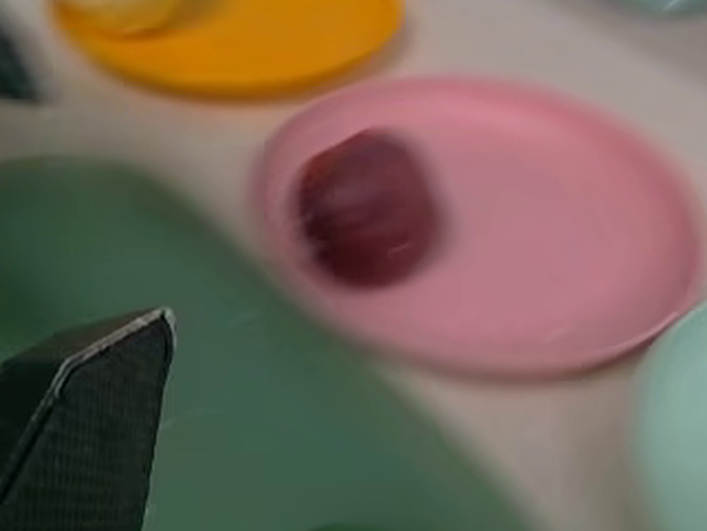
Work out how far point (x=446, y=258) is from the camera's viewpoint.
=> 14.2 inches or so.
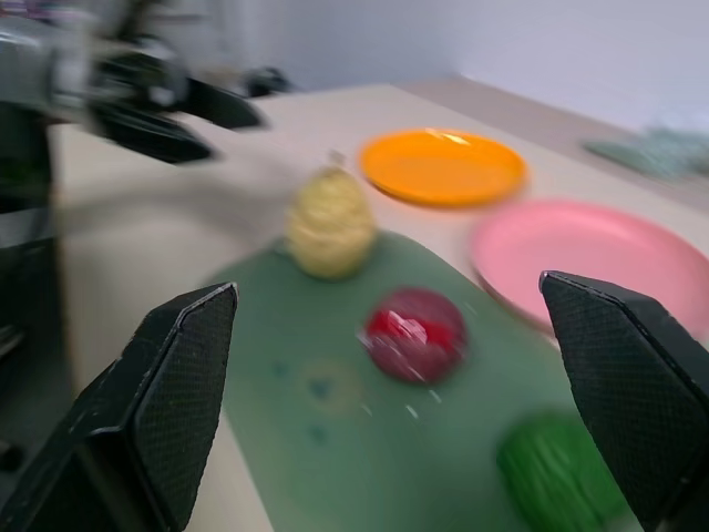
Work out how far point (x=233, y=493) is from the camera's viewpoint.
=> 8.7 inches or so.
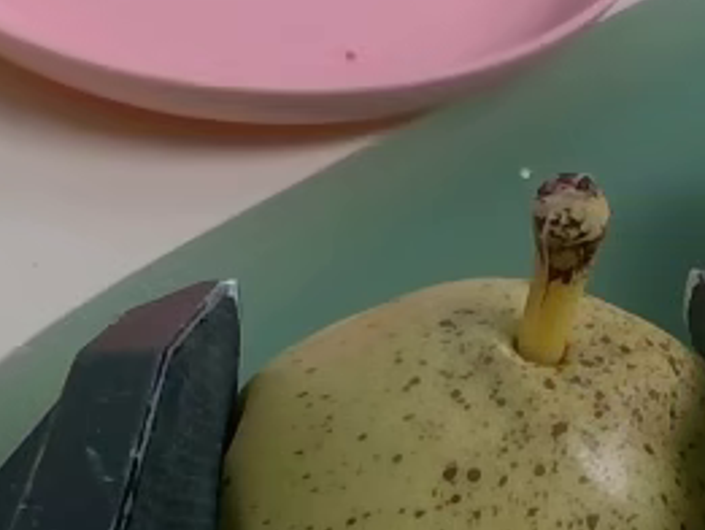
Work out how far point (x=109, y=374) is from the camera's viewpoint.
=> 3.2 inches or so.
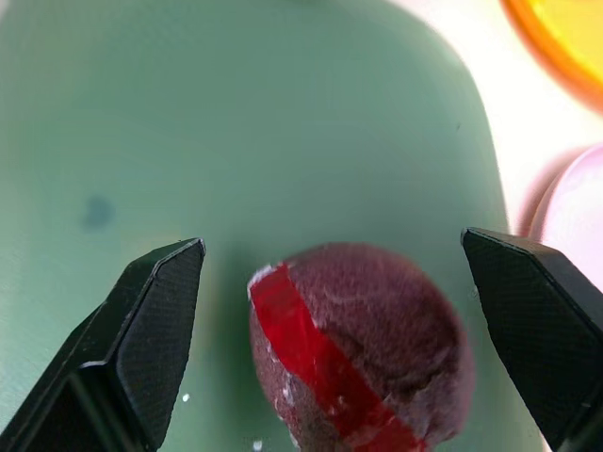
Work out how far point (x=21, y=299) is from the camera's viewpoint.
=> 4.1 inches or so.
